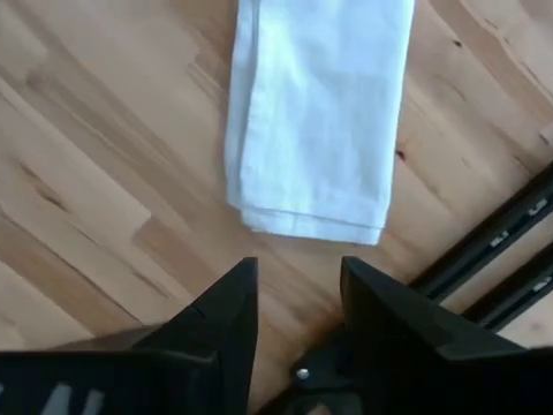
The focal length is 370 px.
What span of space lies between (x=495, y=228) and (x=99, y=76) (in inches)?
13.27

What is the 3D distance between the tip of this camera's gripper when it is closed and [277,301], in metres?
0.237

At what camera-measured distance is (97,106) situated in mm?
296

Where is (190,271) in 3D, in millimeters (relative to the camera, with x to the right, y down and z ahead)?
(-76, 57, 331)

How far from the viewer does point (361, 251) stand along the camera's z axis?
324 millimetres

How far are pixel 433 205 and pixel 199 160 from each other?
197 mm

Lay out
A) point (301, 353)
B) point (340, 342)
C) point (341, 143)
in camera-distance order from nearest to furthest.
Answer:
point (341, 143) → point (340, 342) → point (301, 353)

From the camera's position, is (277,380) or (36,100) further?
(277,380)

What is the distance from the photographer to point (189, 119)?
0.298 m

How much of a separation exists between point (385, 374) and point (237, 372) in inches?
1.17

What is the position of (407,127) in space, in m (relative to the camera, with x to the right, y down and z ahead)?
(0.103, -0.063, 0.296)

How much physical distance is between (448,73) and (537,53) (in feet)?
0.221

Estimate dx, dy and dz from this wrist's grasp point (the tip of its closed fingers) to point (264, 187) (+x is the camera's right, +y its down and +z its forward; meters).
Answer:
(-0.018, -0.034, 0.179)

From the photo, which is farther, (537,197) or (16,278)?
(16,278)

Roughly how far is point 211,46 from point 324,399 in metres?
0.310

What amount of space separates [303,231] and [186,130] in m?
0.124

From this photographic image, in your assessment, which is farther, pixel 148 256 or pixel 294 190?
pixel 148 256

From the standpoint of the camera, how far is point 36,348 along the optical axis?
1.161 feet

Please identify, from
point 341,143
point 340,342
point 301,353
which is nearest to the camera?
point 341,143

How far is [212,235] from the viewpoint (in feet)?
1.058

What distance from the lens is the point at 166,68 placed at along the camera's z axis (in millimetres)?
288

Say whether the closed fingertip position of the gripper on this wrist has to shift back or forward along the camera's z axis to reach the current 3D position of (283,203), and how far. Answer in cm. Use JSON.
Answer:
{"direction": "forward", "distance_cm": 18.2}

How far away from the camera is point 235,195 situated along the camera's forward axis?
0.301 metres

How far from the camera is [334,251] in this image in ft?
1.065

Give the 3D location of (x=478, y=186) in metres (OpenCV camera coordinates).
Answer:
(0.165, -0.017, 0.307)

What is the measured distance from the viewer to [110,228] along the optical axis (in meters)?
0.322

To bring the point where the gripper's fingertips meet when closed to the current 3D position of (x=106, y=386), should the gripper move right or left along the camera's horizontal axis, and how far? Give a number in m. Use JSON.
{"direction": "left", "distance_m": 0.025}
